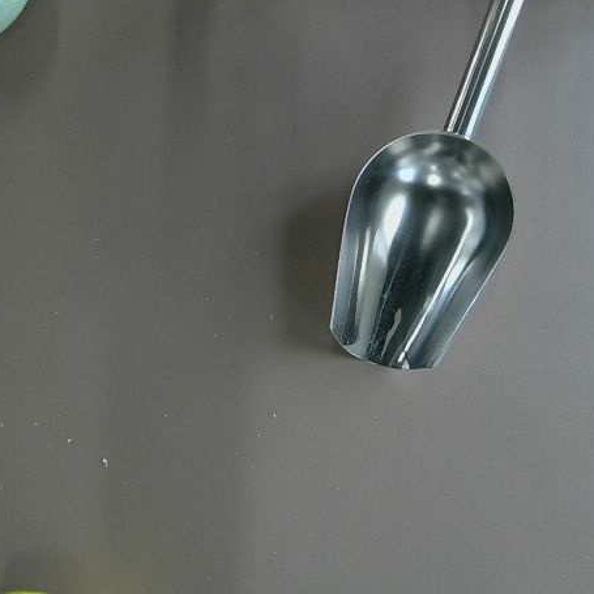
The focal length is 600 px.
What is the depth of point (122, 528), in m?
0.39
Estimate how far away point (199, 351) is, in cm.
38.9
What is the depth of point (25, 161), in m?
0.40
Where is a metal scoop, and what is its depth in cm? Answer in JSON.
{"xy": [430, 208], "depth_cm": 36.7}
